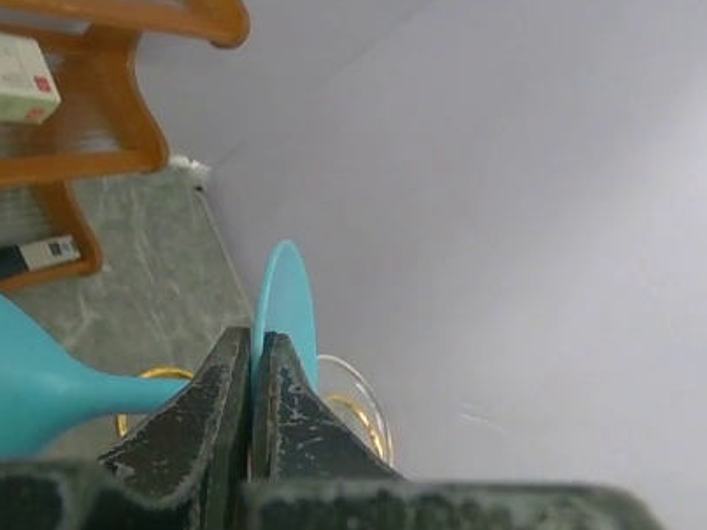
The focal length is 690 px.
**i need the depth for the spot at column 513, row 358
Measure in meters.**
About 0.799 m.

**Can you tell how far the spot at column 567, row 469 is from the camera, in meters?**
About 0.778 m.

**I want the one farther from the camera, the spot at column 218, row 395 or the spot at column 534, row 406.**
The spot at column 534, row 406.

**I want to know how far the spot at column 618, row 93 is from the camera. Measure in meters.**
About 0.737 m.

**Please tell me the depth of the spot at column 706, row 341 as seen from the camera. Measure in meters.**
About 0.715 m.

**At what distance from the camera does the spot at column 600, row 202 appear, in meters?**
About 0.750 m.

